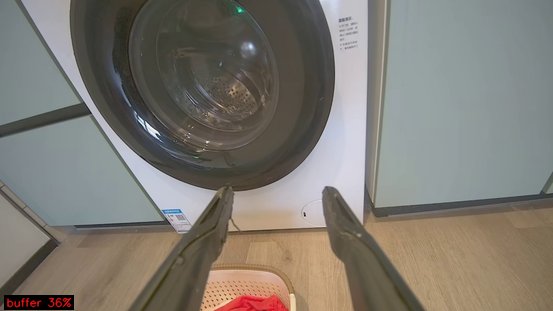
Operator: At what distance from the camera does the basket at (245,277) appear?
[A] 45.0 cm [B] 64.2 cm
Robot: [A] 45.0 cm
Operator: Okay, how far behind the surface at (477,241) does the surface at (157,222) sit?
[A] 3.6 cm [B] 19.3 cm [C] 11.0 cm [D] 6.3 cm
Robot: [B] 19.3 cm
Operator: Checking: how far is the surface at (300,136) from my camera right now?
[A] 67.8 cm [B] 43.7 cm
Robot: [B] 43.7 cm
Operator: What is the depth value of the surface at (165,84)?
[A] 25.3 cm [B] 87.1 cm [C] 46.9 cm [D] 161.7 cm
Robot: [C] 46.9 cm
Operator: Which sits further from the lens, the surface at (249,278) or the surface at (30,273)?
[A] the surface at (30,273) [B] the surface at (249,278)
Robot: [A] the surface at (30,273)
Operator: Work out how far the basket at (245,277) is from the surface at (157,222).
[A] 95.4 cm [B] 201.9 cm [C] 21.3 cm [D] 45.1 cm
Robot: [D] 45.1 cm
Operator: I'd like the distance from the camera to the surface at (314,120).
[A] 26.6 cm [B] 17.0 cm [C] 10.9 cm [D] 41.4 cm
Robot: [D] 41.4 cm
